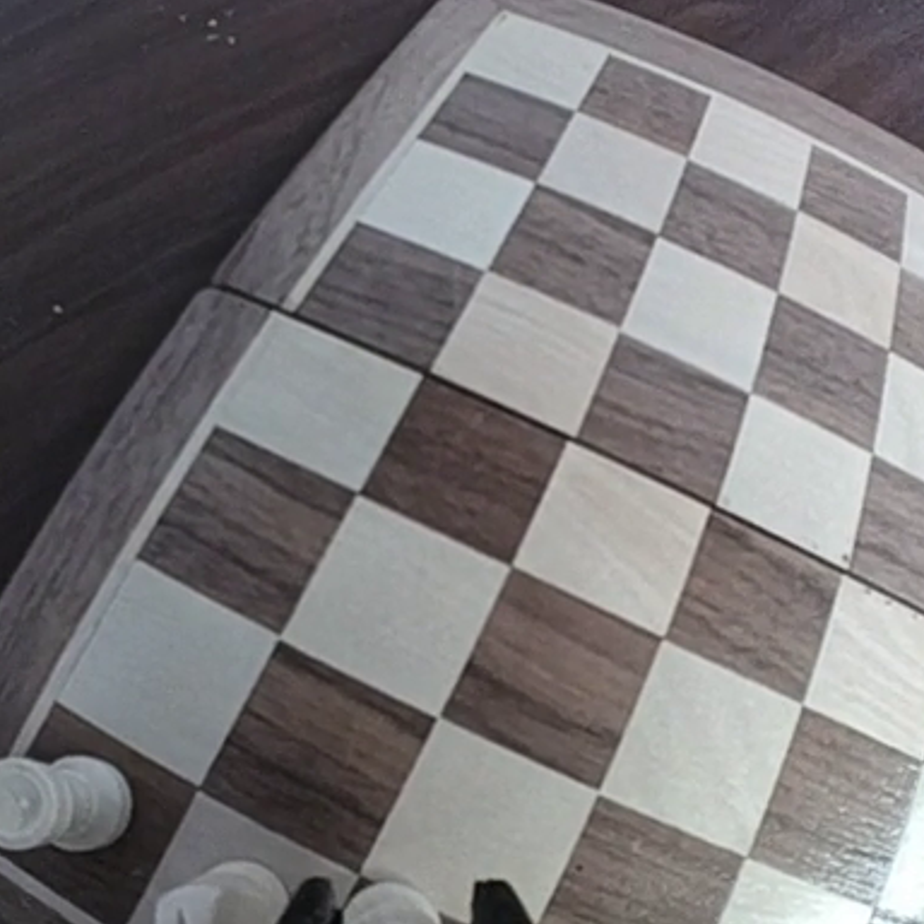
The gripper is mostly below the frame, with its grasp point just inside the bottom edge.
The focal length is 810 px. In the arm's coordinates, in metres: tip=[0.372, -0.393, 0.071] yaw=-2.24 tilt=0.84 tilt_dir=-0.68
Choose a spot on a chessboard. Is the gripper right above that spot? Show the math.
Chessboard: pixel (614, 513)
Where the gripper would land: (405, 894)
Gap right in the image ≈ 0.038 m
Gap up in the image ≈ 0.067 m
Image right, in the arm's axes = (cos(yaw), sin(yaw)) = (cos(-2.24), sin(-2.24)) = (-0.620, -0.784)
Image up, in the arm's axes = (-sin(yaw), cos(yaw)) = (0.784, -0.620)
Move = gap right × image right + gap up × image up = 0.038 × (-0.620, -0.784) + 0.067 × (0.784, -0.620) = (0.029, -0.071) m
Goal = tip + move = (0.372, -0.393) + (0.029, -0.071) = (0.401, -0.464) m
Length of the move = √(0.029² + (-0.071)²) = 0.077 m
Lined up (within 0.02 m)? 0.077 ≥ 0.02, so no
